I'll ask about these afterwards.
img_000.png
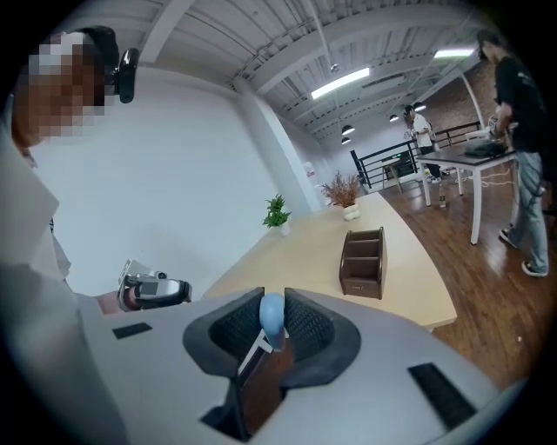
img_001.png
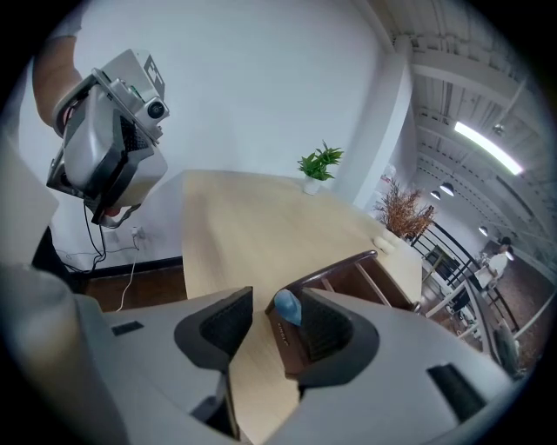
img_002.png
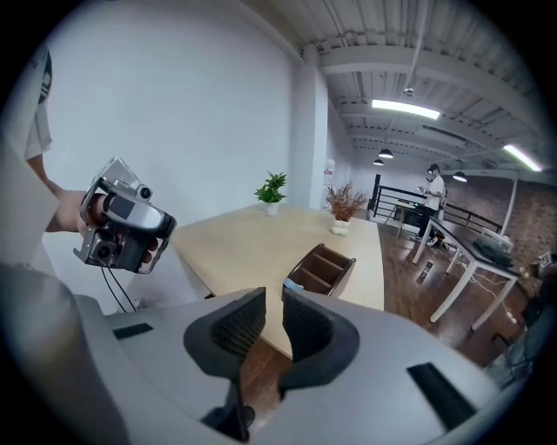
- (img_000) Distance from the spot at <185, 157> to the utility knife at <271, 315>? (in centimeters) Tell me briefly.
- Best guess: 112.5 centimeters.
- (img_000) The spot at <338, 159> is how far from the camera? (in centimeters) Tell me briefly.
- Maybe 467.9 centimeters.
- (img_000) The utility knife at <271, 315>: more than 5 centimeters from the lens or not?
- yes
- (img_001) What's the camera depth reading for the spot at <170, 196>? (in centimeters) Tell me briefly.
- Roughly 65.2 centimeters.
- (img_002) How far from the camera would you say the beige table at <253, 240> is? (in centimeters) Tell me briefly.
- The beige table at <253, 240> sits about 61.6 centimeters away.
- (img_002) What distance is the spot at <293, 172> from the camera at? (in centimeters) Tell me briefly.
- 156.7 centimeters from the camera.
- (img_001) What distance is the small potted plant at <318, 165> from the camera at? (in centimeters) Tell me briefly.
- Maybe 67.1 centimeters.
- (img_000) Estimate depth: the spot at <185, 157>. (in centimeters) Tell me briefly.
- Somewhere near 80.2 centimeters.
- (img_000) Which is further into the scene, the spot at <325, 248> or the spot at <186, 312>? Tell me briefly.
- The spot at <325, 248> is further.
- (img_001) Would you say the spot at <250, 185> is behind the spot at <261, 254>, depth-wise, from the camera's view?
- yes
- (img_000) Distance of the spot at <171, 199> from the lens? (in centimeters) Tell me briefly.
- Roughly 70.9 centimeters from the viewpoint.
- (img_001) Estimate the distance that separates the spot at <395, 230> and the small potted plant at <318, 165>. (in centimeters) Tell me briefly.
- It comes to 49.2 centimeters.
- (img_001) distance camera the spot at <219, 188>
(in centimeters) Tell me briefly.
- Roughly 49.1 centimeters from the viewpoint.
